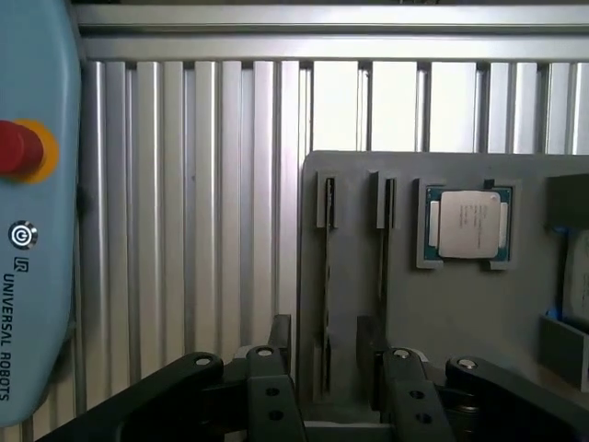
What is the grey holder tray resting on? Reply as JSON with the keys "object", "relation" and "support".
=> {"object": "grey holder tray", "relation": "on", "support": "ribbed metal table"}
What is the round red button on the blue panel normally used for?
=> Emergency stopping the robot
Could you estimate how far the ribbed aluminium table at <202, 183> is from the camera (inches)? Format: JSON
=> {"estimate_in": 9.8}
What is the distance between the camera and the CPU at <467, 224> (inches)? Format: JSON
=> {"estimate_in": 8.9}
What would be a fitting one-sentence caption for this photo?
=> A robot gripper hovers over a grey tray of computer parts on a ribbed metal table.
Measure how far the spot at pixel <548, 230> and the grey holder tray at <443, 312> are from each other. Use inches. Format: JSON
=> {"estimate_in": 3.5}
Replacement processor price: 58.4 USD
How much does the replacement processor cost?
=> 58.4 USD
Quick check: how far is the ram at <327, 276> from the ribbed aluminium table at <202, 183> (inches)? Format: JSON
=> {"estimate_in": 4.2}
